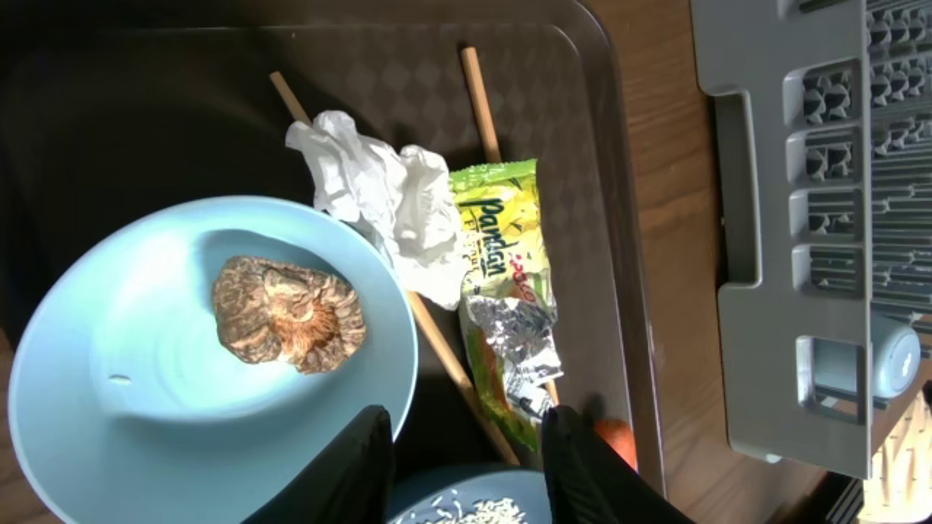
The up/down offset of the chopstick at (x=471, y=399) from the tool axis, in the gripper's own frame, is 0.107 m down.
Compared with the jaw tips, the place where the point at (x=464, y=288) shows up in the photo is higher.
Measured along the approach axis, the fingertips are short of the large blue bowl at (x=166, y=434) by 0.062 m.
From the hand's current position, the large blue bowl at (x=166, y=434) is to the left.
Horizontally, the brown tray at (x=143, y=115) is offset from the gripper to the left.
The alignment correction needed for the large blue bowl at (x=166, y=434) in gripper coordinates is 0.116 m to the left and 0.067 m down.
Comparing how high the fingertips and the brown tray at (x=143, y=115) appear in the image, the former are lower.
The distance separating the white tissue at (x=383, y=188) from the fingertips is 0.100 m.
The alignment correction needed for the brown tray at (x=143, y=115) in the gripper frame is 0.119 m to the left and 0.045 m up.
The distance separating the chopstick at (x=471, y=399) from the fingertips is 0.166 m.
